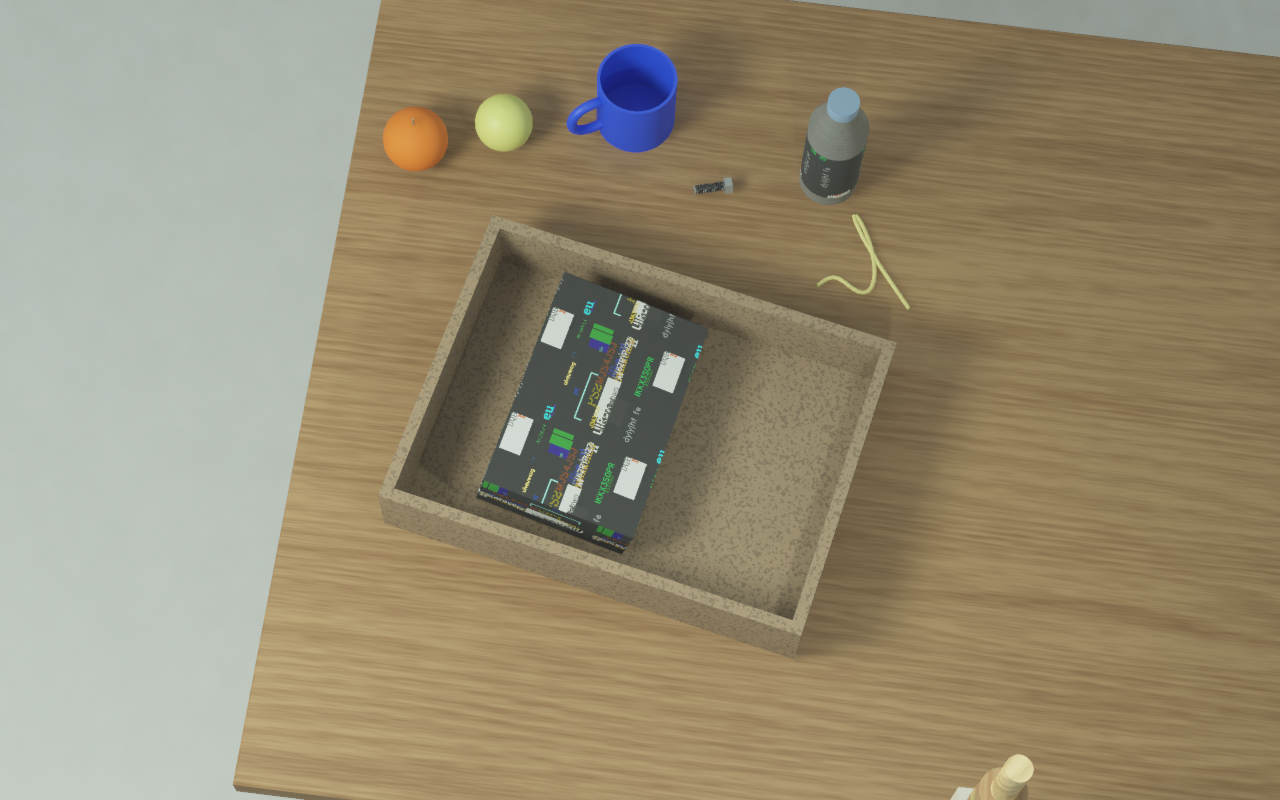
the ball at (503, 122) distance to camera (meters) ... 2.31
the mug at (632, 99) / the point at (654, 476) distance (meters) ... 0.43
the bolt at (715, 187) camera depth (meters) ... 2.34
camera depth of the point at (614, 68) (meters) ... 2.34
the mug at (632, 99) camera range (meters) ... 2.38
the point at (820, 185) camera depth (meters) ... 2.31
